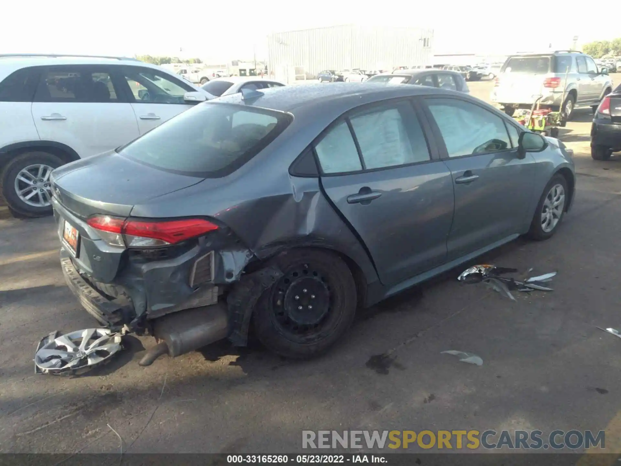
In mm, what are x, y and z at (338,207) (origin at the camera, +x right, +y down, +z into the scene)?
(171, -158, 2955)

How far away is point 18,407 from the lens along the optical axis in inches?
106

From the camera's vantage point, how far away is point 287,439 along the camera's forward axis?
249 centimetres

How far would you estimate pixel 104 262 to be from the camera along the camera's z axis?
101 inches

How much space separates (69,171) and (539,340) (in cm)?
333

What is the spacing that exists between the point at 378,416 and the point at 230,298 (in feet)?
3.41

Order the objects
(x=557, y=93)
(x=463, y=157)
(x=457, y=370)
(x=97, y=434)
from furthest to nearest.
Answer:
(x=557, y=93)
(x=463, y=157)
(x=457, y=370)
(x=97, y=434)

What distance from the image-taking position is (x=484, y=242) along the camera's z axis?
13.4ft

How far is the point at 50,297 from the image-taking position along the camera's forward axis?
12.8 feet

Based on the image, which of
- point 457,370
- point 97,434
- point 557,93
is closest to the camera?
point 97,434

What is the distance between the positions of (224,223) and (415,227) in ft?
4.77

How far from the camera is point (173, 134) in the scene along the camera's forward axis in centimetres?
341

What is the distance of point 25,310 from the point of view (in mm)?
3705

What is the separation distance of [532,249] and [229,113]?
128 inches

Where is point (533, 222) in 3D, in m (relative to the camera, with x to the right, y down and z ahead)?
(2.18, -0.10, 4.71)

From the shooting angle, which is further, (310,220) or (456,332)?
(456,332)

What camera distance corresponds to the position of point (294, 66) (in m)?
35.0

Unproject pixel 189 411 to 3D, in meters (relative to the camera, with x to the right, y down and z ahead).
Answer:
(-0.67, 0.99, 2.67)

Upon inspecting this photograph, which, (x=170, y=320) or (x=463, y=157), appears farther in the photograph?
(x=463, y=157)

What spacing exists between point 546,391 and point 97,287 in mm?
2683

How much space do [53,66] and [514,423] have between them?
6.20 meters

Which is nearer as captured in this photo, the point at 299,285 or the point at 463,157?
the point at 299,285

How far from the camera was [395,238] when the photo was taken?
3283mm
